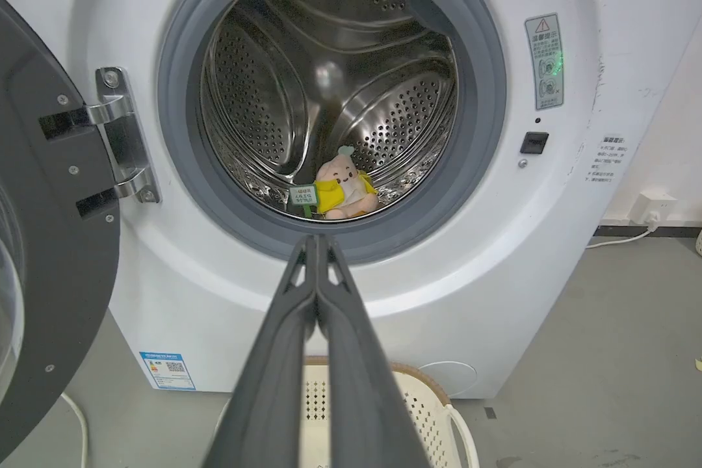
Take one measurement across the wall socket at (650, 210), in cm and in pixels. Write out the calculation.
Real size ≈ 10.6 cm
Endpoints: (643, 224), (661, 191)
Size in the image = √((661 - 643)² + (224 - 191)²) = 38 px
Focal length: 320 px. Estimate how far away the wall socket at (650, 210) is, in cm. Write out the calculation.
Distance from the camera = focal length × real size / size in the image = 320 × 10.6 / 38 = 89.3 cm
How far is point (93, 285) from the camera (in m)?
0.32
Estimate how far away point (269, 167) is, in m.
0.50
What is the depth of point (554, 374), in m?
0.62
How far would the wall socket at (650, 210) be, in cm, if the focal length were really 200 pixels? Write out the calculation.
Distance from the camera = focal length × real size / size in the image = 200 × 10.6 / 38 = 55.8 cm
